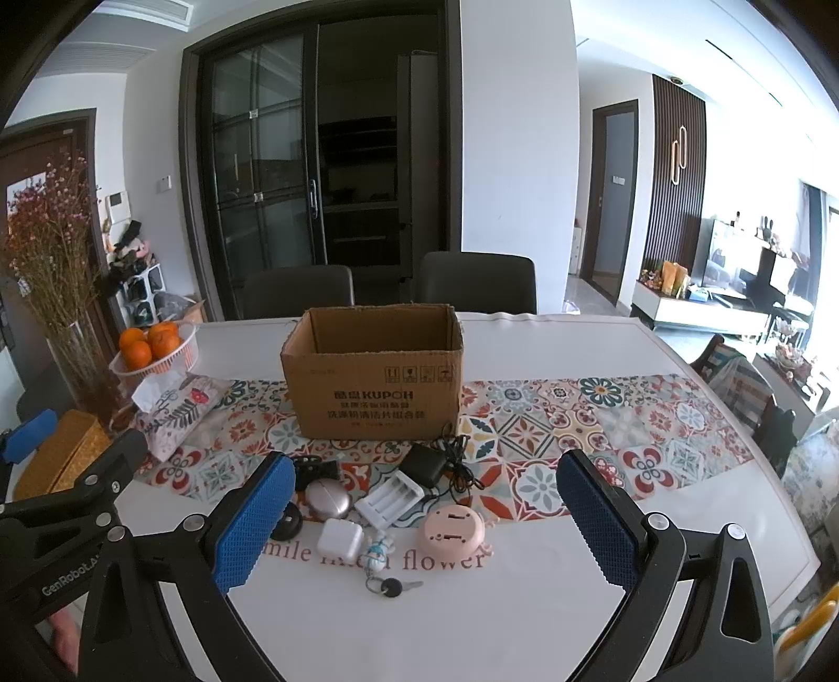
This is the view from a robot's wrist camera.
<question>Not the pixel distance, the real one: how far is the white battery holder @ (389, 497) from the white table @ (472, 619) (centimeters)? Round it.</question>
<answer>I get 18 centimeters.</answer>
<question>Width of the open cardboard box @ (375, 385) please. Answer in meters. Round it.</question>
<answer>I'd say 0.23 meters.</answer>
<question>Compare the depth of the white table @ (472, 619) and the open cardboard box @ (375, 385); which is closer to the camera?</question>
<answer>The white table is in front.</answer>
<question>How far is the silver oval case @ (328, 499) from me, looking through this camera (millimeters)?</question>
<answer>Depth: 343 millimeters.</answer>
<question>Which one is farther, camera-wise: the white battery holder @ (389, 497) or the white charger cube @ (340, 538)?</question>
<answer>Looks like the white battery holder.</answer>
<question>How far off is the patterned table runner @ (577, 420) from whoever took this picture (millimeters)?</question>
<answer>Somewhere near 484 millimeters.</answer>
